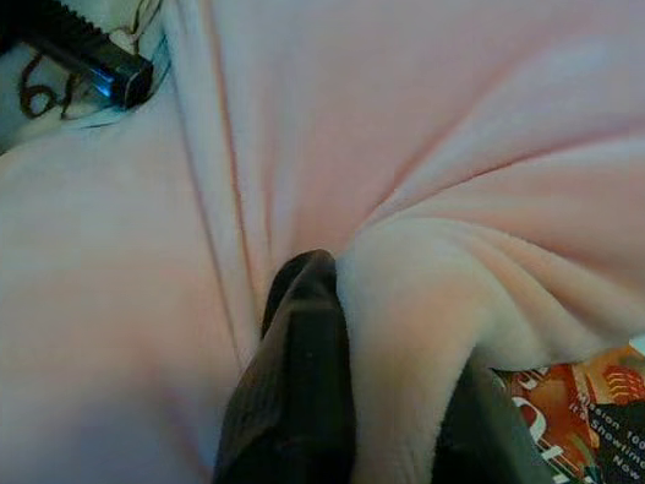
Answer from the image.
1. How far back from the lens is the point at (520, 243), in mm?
82 mm
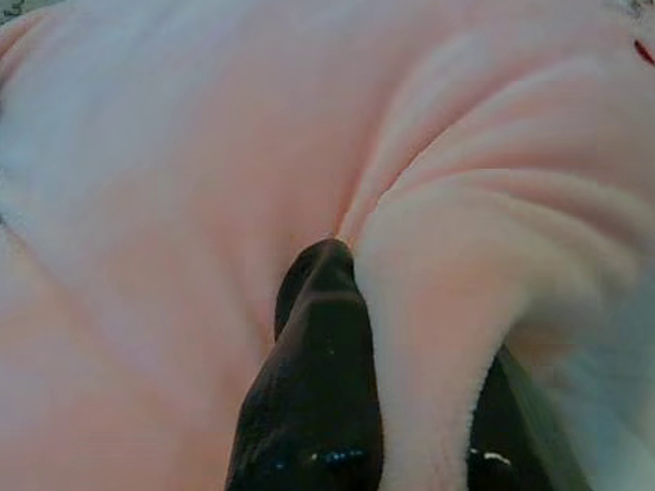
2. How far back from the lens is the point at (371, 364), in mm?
62 mm
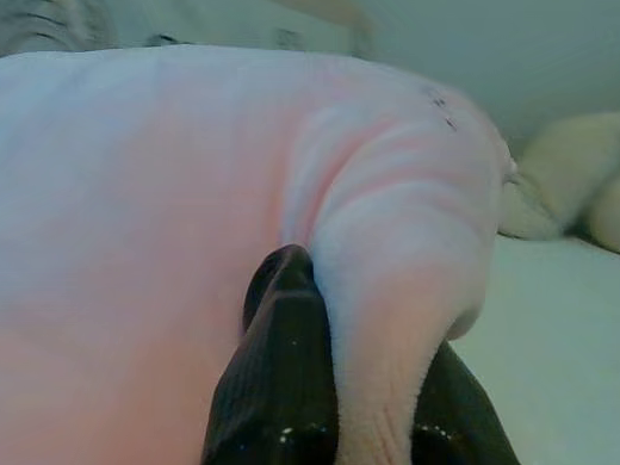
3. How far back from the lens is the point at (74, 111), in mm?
145 mm
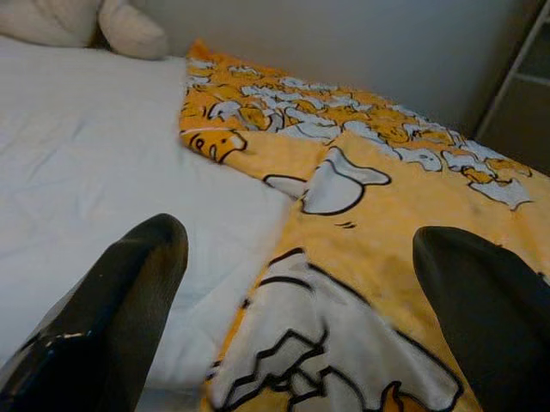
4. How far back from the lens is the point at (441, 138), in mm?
898 mm
